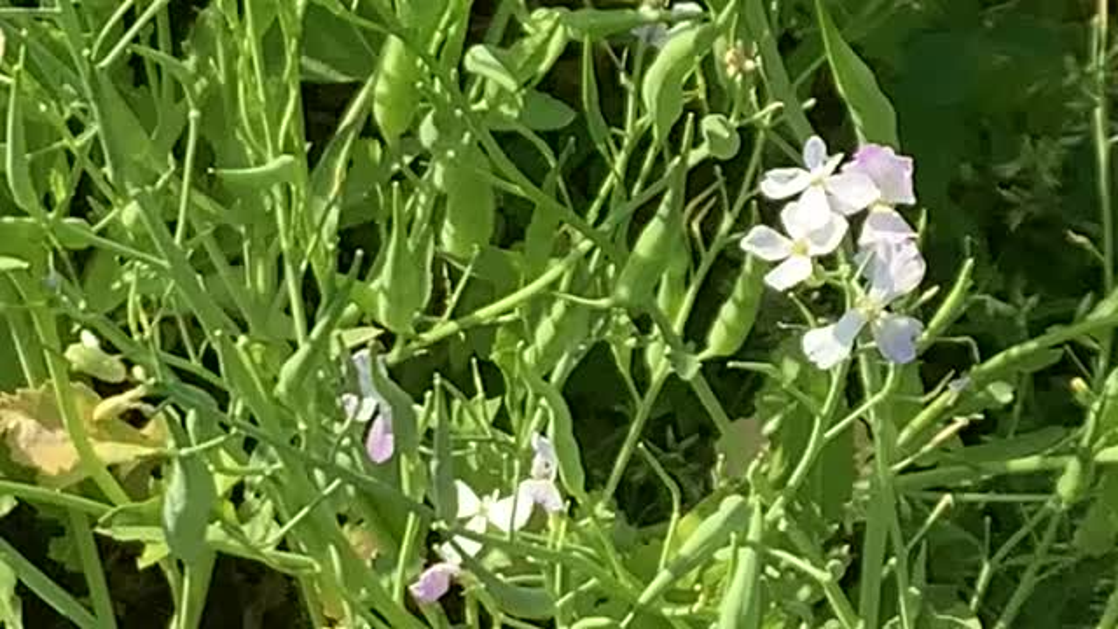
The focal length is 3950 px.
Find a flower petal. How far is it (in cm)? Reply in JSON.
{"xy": [834, 339], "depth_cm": 99.3}
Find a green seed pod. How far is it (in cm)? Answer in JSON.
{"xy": [654, 245], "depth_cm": 101.0}
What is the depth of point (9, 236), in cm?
106.9
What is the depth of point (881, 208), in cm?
100.5
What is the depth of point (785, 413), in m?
1.083
